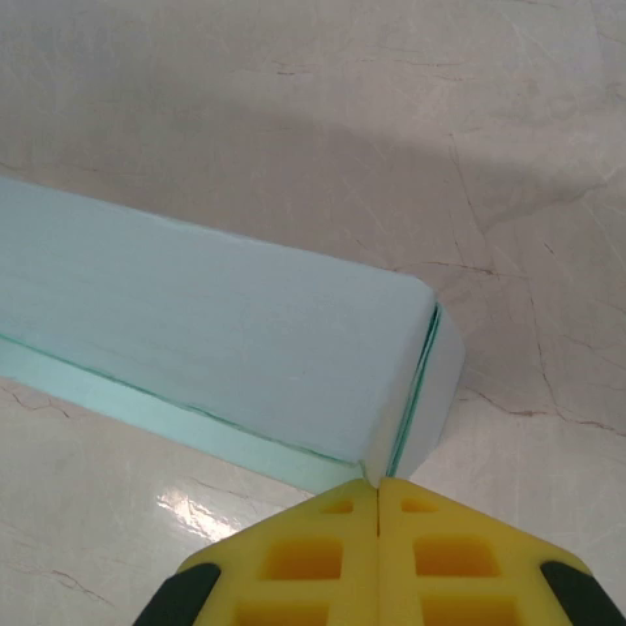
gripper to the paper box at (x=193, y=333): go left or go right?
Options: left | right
left
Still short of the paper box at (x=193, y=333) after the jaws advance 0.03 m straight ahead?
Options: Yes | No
No
